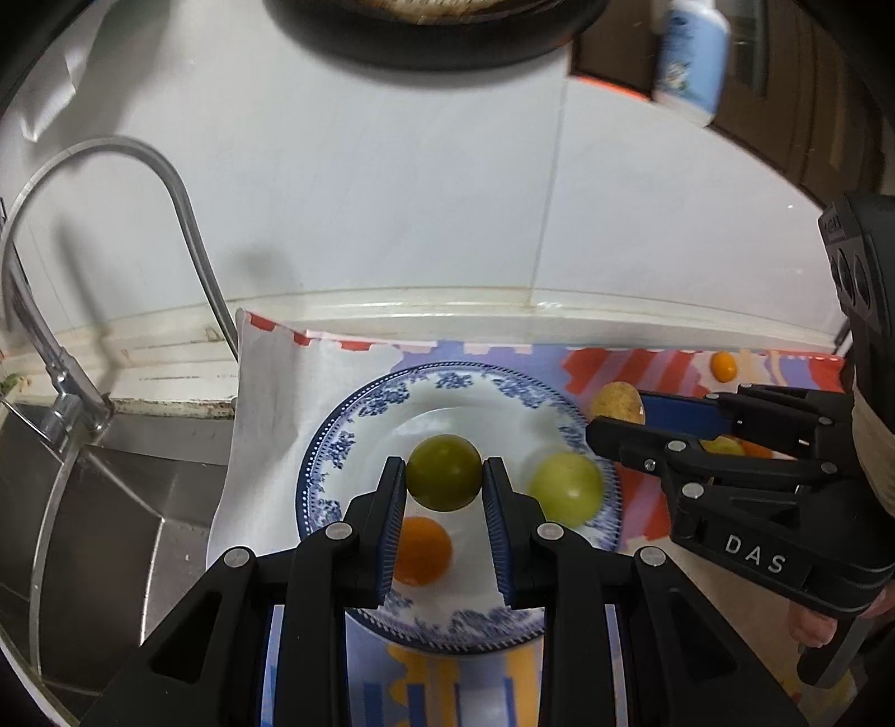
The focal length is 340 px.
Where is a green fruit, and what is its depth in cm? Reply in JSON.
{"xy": [442, 465], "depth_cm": 11.2}
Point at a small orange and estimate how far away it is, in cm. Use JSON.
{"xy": [424, 546], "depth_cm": 16.4}
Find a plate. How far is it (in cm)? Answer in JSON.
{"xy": [510, 415], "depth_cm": 26.2}
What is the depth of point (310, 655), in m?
0.041
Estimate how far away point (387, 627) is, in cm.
14.9
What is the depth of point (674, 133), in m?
0.170
